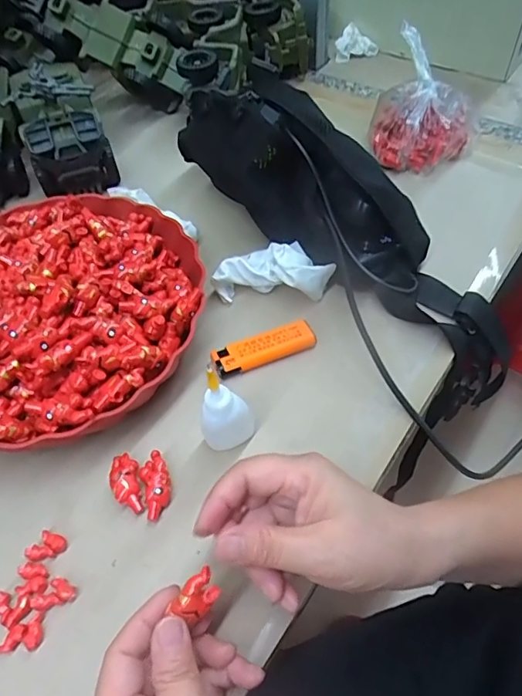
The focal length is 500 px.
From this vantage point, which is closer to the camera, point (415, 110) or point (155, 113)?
point (415, 110)

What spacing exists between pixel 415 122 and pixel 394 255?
0.173m

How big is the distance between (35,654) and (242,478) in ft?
0.516

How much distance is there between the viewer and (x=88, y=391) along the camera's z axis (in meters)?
0.315

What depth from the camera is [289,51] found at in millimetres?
629

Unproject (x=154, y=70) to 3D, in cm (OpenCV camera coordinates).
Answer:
(-12.5, -32.7, 58.4)

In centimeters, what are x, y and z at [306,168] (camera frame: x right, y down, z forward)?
(3.6, -14.5, 40.0)

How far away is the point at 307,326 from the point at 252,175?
13.7 cm

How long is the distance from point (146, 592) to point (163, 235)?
279 millimetres

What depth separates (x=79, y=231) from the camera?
1.304 ft

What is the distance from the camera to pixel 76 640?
28.2 centimetres

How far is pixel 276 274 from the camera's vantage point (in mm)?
403

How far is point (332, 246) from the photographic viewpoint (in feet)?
1.317

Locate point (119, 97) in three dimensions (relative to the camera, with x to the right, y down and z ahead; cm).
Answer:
(-19.2, -33.9, 67.0)

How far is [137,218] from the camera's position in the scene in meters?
0.433

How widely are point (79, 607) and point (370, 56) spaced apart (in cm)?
76.6

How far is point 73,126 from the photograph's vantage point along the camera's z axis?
48.6cm

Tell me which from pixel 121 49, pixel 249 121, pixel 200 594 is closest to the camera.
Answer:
pixel 200 594

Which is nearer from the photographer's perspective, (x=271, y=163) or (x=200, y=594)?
(x=200, y=594)

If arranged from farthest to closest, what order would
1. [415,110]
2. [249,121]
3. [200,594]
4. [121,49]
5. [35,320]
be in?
[121,49], [415,110], [249,121], [35,320], [200,594]

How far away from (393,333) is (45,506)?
0.929 ft

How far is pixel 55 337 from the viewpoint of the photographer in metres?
0.317

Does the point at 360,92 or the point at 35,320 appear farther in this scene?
the point at 360,92
